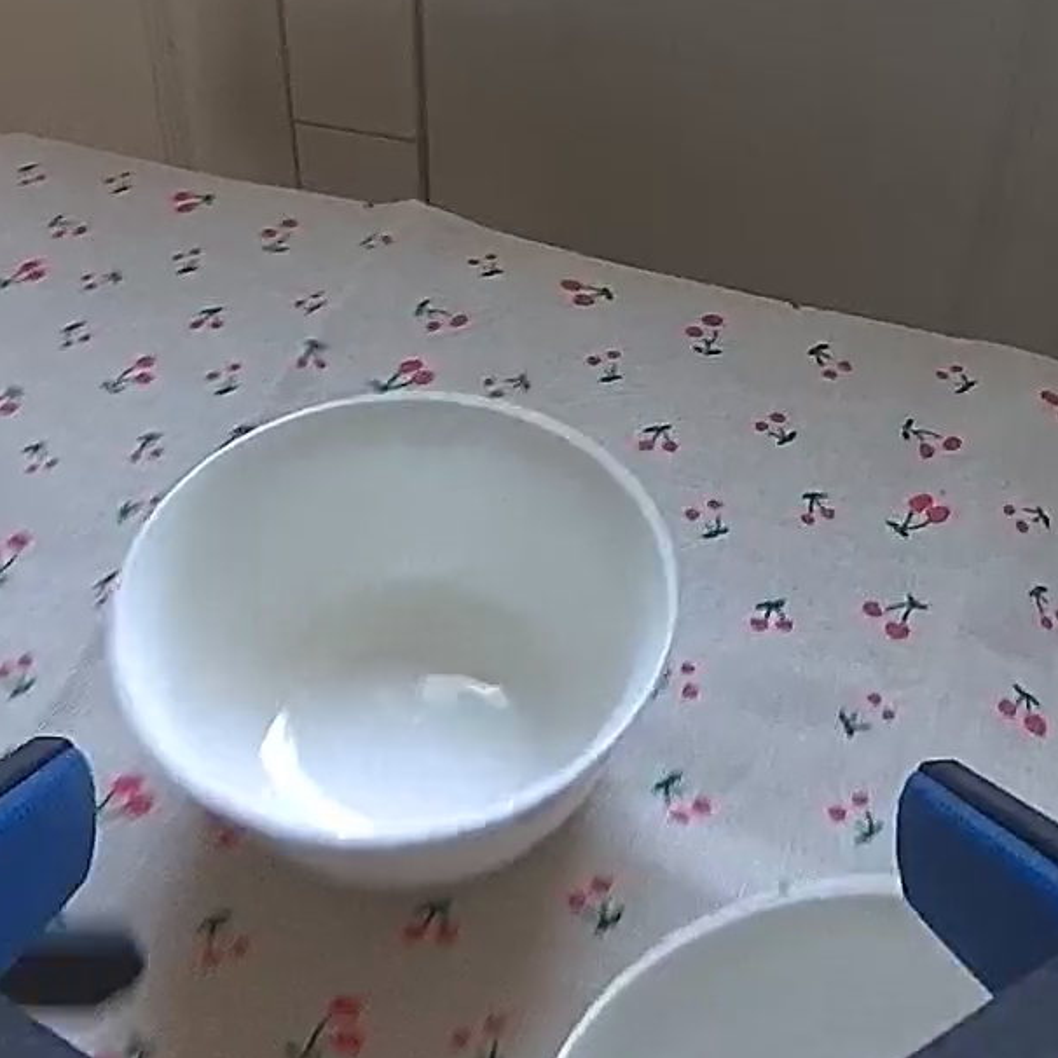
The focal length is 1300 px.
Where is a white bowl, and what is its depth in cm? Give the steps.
Location: (390, 631)
Endpoints: (180, 482), (600, 757)
Span in the image = √((600 - 180)² + (757 - 482)²) = 502 px
True span ≈ 10.6 cm
Depth = focal length · true span / span in the image = 1300 · 10.6 / 502 = 27.5 cm
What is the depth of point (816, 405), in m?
0.356
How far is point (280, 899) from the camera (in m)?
0.254
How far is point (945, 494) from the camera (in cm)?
33.0
